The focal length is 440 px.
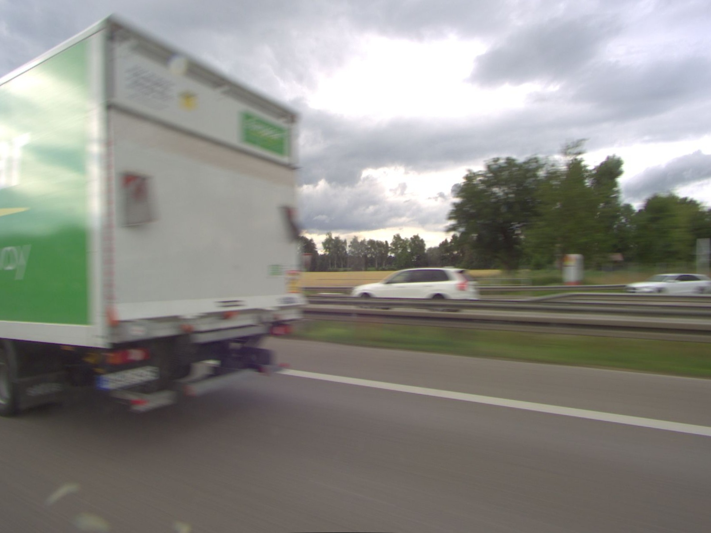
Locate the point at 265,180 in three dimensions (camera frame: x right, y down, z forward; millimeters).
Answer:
(-723, -663, 3499)

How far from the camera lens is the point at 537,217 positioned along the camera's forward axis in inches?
1951

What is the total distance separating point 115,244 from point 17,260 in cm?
161

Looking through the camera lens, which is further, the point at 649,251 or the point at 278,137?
the point at 649,251

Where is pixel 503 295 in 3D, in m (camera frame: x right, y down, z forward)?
(10.73, 1.99, 32.00)

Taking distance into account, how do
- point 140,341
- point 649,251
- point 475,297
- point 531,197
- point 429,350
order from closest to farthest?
point 140,341 → point 429,350 → point 475,297 → point 649,251 → point 531,197

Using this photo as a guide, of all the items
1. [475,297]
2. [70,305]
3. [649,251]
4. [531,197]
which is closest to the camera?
[70,305]

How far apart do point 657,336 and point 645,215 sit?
3908 cm

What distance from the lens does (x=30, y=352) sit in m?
4.37

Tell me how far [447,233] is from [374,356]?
160 feet

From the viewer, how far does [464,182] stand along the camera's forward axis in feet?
182

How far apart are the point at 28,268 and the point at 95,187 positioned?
1.28m

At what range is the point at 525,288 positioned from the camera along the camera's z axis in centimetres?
2919

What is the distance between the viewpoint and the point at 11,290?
407 centimetres

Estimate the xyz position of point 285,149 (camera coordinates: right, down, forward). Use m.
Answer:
(-0.61, -0.98, 3.80)

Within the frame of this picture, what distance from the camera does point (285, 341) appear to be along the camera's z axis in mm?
3596

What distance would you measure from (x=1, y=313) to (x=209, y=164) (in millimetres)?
3004

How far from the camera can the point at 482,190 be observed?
1994 inches

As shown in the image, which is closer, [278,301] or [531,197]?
[278,301]

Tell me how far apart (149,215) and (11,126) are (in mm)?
2346

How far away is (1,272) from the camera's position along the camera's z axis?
420cm

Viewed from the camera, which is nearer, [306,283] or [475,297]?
[306,283]

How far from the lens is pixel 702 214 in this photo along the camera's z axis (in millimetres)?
44149
